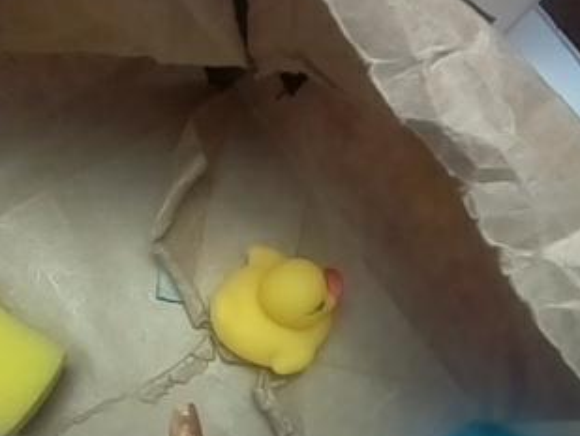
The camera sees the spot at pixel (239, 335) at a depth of 16 centimeters.
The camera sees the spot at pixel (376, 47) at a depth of 9 centimeters.
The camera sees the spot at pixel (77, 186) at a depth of 18 centimeters.
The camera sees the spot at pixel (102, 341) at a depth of 17 centimeters.
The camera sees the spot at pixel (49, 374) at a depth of 14 centimeters.
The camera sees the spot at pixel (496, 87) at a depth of 9 centimeters.
